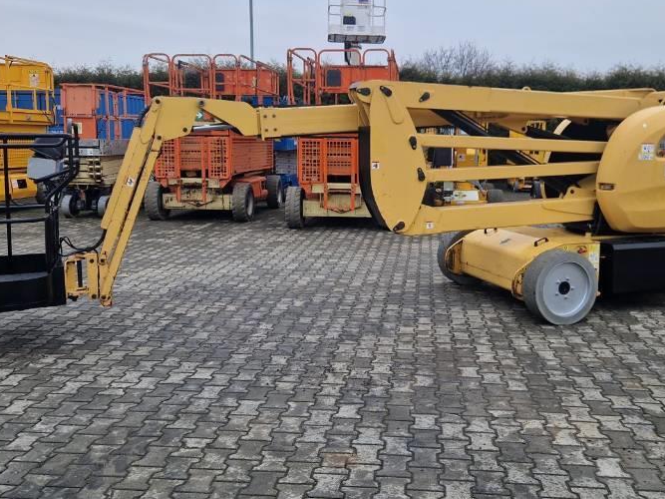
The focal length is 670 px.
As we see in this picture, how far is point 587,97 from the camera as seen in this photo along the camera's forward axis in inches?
250

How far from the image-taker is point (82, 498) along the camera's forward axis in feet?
11.3

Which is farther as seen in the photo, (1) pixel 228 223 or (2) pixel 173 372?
(1) pixel 228 223

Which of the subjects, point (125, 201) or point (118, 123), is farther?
point (118, 123)

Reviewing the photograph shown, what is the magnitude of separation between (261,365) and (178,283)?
3127 millimetres

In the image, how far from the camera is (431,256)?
397 inches

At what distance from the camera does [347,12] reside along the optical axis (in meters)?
19.4

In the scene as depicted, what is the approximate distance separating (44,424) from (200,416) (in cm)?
93

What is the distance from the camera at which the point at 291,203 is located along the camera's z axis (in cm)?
1266

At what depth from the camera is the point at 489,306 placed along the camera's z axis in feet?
22.9

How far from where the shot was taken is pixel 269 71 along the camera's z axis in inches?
625

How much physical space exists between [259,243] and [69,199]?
18.1 ft

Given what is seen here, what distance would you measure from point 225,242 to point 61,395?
6680 millimetres

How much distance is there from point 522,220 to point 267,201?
391 inches

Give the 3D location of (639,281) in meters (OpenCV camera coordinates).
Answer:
(3.07, 0.32, 6.60)

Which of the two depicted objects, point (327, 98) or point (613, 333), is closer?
point (613, 333)

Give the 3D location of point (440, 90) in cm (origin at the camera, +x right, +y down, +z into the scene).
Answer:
(98, -145, 602)

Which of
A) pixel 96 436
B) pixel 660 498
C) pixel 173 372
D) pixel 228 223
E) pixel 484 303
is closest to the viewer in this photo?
pixel 660 498

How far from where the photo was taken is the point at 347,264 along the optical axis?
9.36 meters

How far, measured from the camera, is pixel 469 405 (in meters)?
4.47

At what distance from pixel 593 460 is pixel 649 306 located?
147 inches

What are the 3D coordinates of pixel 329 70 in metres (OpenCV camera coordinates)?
(-0.06, -3.82, 14.21)

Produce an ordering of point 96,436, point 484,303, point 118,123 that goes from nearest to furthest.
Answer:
point 96,436 → point 484,303 → point 118,123
